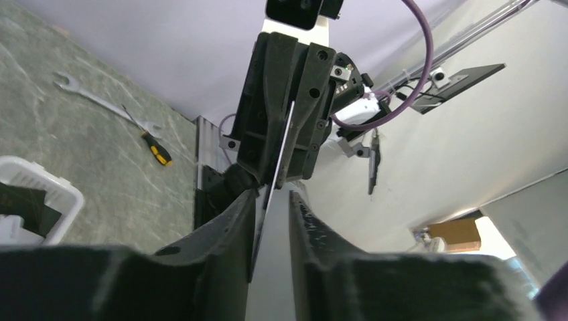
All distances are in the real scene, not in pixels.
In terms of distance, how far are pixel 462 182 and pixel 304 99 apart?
215.2 centimetres

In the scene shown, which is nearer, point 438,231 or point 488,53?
point 488,53

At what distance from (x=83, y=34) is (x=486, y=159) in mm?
2077

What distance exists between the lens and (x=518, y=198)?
7.426ft

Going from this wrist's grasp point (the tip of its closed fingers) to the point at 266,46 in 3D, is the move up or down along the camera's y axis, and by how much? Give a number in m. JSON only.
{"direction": "up", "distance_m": 0.101}

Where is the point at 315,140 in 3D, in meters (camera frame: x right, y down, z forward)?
(0.026, -0.017, 0.229)

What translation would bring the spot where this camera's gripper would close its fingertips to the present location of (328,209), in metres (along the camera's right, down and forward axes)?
(0.298, 0.287, 1.712)

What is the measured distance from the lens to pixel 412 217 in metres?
2.23

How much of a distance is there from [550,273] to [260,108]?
105.79 inches

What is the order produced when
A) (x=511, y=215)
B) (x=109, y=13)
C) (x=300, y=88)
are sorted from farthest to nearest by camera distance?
1. (x=511, y=215)
2. (x=109, y=13)
3. (x=300, y=88)

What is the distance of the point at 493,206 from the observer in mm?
2342

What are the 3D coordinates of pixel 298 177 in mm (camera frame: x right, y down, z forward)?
(11, 11, 218)

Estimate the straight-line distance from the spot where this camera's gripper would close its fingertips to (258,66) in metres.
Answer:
0.11

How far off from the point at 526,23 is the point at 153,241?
1357 mm

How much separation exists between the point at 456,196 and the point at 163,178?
2.16m

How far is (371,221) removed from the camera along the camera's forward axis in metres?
2.13

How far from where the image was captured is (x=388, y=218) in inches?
84.65

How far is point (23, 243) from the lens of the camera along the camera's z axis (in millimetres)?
338

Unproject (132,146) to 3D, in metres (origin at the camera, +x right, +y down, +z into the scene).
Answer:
(-0.305, -0.033, 0.583)

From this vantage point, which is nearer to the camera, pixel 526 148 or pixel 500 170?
pixel 526 148

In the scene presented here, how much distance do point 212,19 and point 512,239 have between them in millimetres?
2607

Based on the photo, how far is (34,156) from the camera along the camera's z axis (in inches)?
16.48

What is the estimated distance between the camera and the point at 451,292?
31 millimetres

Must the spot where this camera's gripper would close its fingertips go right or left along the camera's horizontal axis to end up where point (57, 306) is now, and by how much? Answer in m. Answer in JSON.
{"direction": "left", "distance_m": 0.018}

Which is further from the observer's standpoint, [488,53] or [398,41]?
[488,53]

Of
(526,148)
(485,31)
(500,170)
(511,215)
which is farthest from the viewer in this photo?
(511,215)

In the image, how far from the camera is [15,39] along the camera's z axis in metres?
0.49
